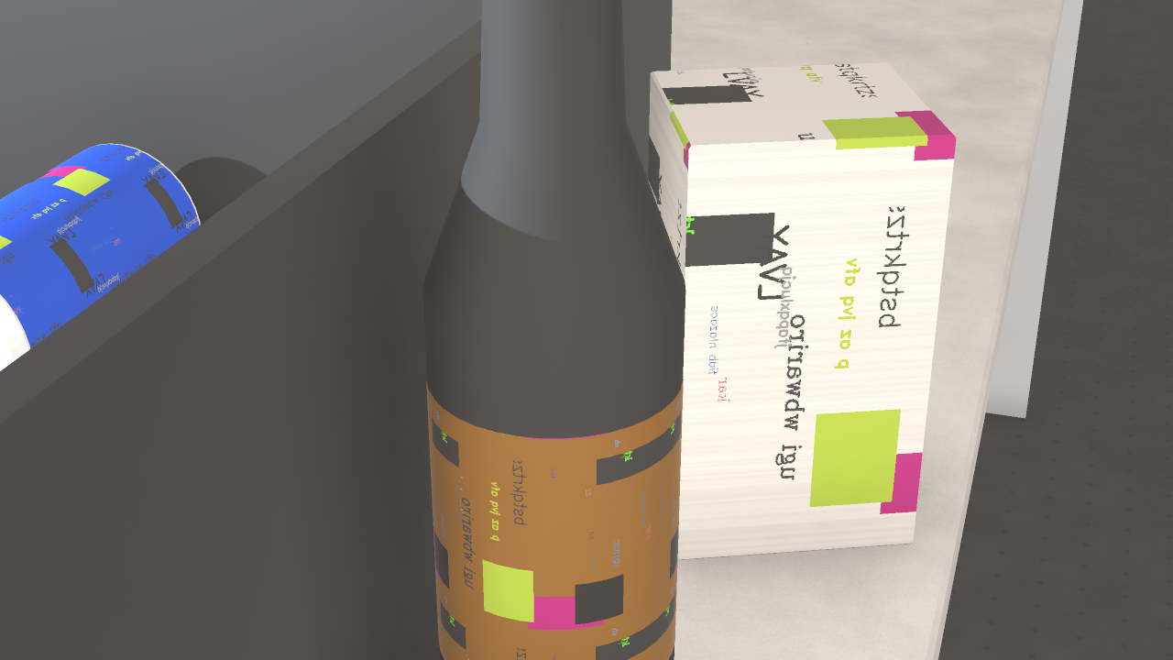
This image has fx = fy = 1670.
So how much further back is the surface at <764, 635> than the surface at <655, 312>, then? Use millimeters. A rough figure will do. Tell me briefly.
Roughly 126mm.
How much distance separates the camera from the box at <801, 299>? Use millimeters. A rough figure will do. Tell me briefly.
About 487mm from the camera.
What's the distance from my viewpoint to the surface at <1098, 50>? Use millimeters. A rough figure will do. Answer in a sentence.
The camera is 3399mm from the surface at <1098, 50>.
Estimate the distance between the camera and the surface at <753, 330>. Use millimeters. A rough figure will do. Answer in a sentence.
I'd say 489mm.
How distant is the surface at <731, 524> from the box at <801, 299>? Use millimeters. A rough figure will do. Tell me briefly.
Best guess: 79mm.
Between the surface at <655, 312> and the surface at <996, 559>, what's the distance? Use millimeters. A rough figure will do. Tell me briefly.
roughly 1504mm
